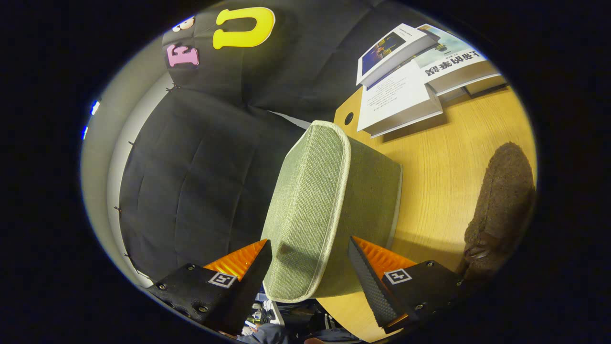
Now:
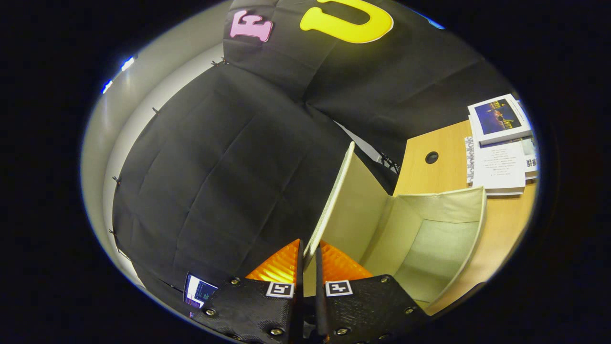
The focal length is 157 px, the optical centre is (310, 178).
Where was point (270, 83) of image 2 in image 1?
[214, 96]
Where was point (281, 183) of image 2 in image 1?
[240, 177]
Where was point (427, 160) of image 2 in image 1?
[346, 122]
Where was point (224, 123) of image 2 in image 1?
[186, 139]
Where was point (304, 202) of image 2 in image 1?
[264, 189]
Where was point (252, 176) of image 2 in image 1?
[215, 176]
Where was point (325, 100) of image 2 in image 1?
[259, 98]
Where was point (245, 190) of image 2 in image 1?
[213, 189]
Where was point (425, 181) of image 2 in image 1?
hidden
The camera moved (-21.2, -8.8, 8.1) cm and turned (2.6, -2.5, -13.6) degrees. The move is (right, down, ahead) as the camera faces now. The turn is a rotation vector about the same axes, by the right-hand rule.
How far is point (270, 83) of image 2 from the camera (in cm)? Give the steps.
In image 1: (214, 96)
Lens distortion: too large to triangulate
Depth by eye ≈ 73.9 cm
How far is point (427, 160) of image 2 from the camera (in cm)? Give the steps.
In image 1: (346, 122)
Lens distortion: too large to triangulate
Depth by eye ≈ 44.3 cm
